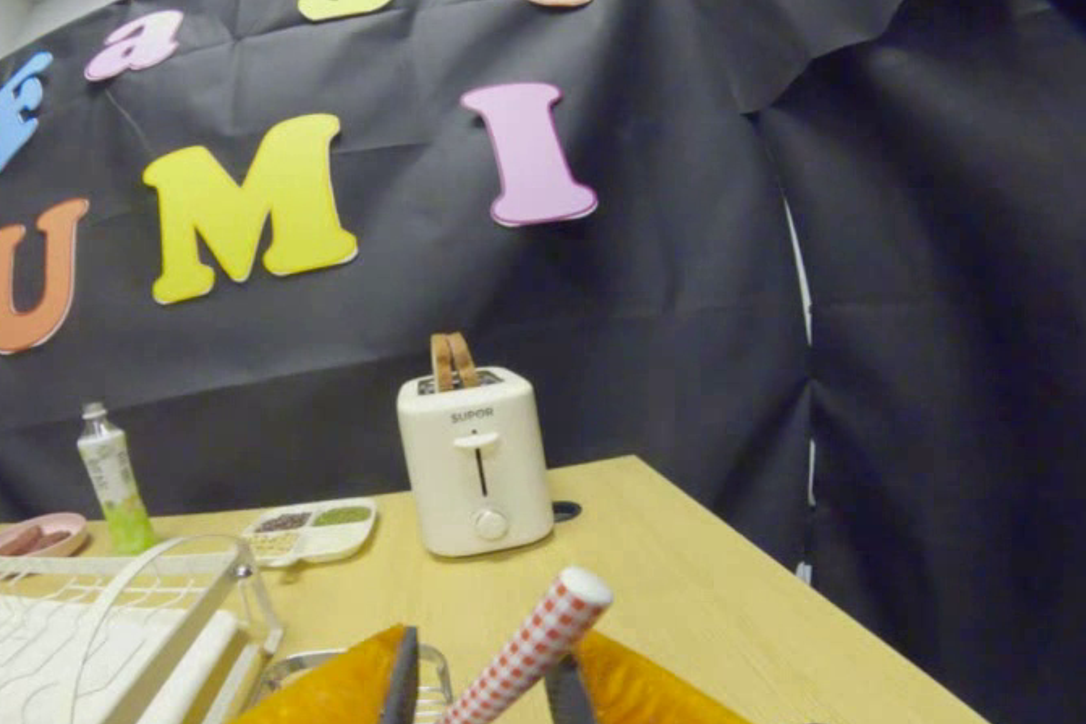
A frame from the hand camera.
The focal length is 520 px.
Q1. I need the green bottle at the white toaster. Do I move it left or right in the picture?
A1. right

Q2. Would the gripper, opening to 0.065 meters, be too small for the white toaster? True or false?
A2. true

